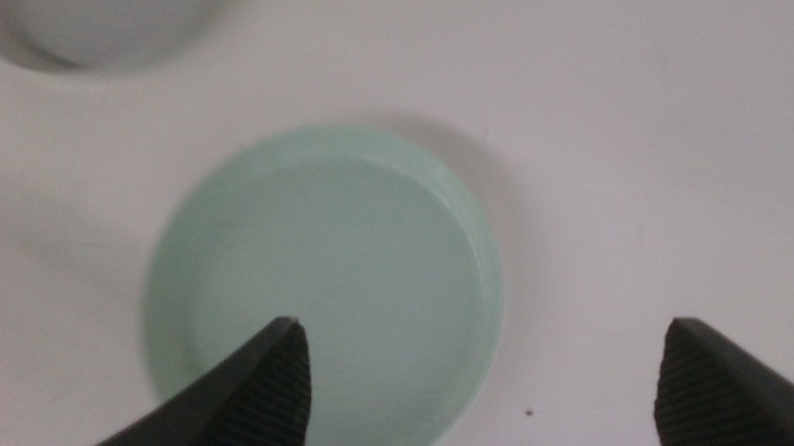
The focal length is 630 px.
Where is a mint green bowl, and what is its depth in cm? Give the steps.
Pixel: (330, 234)
Opposite edges: (166, 231), (497, 337)
Apparent span = √((497 - 166)² + (337 - 231)²) = 348 px
Physical span ≈ 18.7 cm
Distance from the camera = focal length · physical span / apparent span = 630 · 18.7 / 348 = 33.9 cm
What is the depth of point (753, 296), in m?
0.319
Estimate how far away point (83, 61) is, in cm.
41.5
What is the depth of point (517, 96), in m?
0.370
